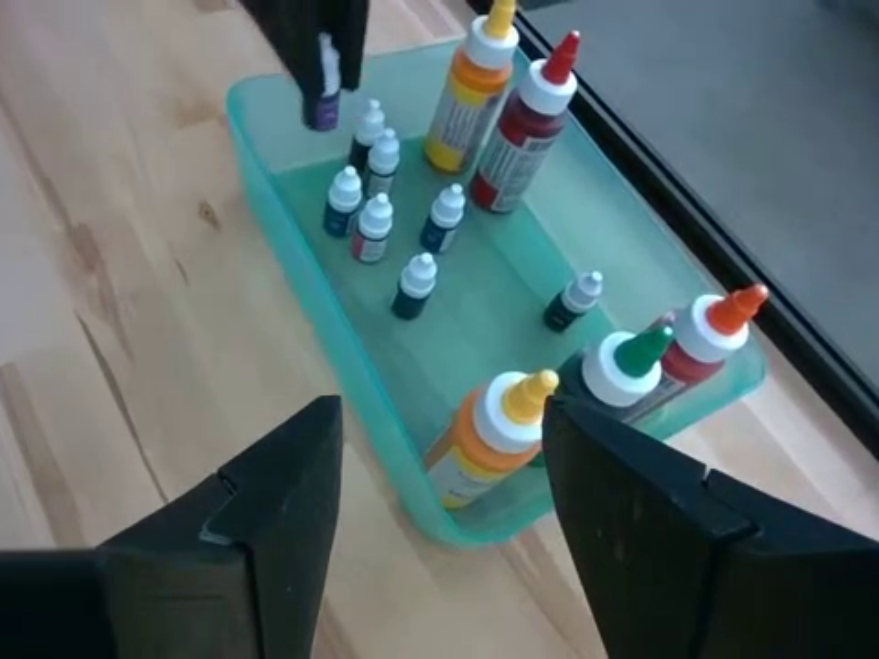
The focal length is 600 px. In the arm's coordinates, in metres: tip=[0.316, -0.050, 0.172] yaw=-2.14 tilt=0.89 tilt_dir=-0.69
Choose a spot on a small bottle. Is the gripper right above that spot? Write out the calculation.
Small bottle: pixel (489, 442)
Going straight down, the gripper lands at: (368, 571)
Gap right in the picture ≈ 0.033 m
Gap up in the picture ≈ 0.032 m
Picture right, in the arm's axes = (cos(yaw), sin(yaw)) = (cos(-2.14), sin(-2.14)) = (-0.539, -0.842)
Picture up, in the arm's axes = (-sin(yaw), cos(yaw)) = (0.842, -0.539)
Move = gap right * picture right + gap up * picture up = 0.033 * (-0.539, -0.842) + 0.032 * (0.842, -0.539) = (0.009, -0.045) m
New position = tip + move = (0.316, -0.050) + (0.009, -0.045) = (0.325, -0.095) m
Distance to move = sqrt(0.009^2 + (-0.045)^2) = 0.046 m
Lined up (within 0.02 m)? 0.046 >= 0.02, so no
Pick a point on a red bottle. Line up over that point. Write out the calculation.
Red bottle: pixel (531, 121)
Going straight down, the gripper lands at: (368, 571)
Gap right in the picture ≈ 0.074 m
Gap up in the picture ≈ 0.216 m
Picture right, in the arm's axes = (cos(yaw), sin(yaw)) = (cos(-2.14), sin(-2.14)) = (-0.539, -0.842)
Picture up, in the arm's axes = (-sin(yaw), cos(yaw)) = (0.842, -0.539)
Move = gap right * picture right + gap up * picture up = 0.074 * (-0.539, -0.842) + 0.216 * (0.842, -0.539) = (0.142, -0.179) m
New position = tip + move = (0.316, -0.050) + (0.142, -0.179) = (0.458, -0.229) m
Distance to move = sqrt(0.142^2 + (-0.179)^2) = 0.228 m
Lined up already (within 0.02 m)? 0.228 >= 0.02, so no
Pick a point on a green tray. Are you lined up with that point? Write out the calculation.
Green tray: pixel (409, 365)
Going straight down, the gripper lands at: (368, 571)
Gap right in the picture ≈ 0.019 m
Gap up in the picture ≈ 0.105 m
Picture right, in the arm's axes = (cos(yaw), sin(yaw)) = (cos(-2.14), sin(-2.14)) = (-0.539, -0.842)
Picture up, in the arm's axes = (-sin(yaw), cos(yaw)) = (0.842, -0.539)
Move = gap right * picture right + gap up * picture up = 0.019 * (-0.539, -0.842) + 0.105 * (0.842, -0.539) = (0.078, -0.073) m
New position = tip + move = (0.316, -0.050) + (0.078, -0.073) = (0.394, -0.123) m
Distance to move = sqrt(0.078^2 + (-0.073)^2) = 0.107 m
Lined up (within 0.02 m)? 0.107 >= 0.02, so no
